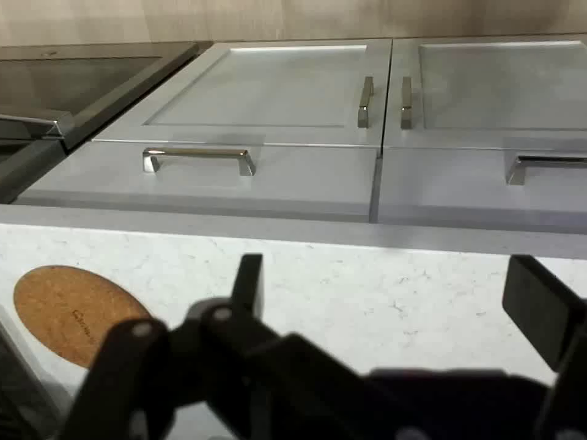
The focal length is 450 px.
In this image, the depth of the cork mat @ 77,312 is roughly 50.6 cm.
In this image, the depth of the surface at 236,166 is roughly 58.1 cm.
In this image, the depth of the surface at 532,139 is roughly 58.5 cm.
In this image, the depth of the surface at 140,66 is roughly 102.8 cm.
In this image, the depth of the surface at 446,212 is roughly 46.2 cm.
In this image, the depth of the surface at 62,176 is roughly 60.2 cm.
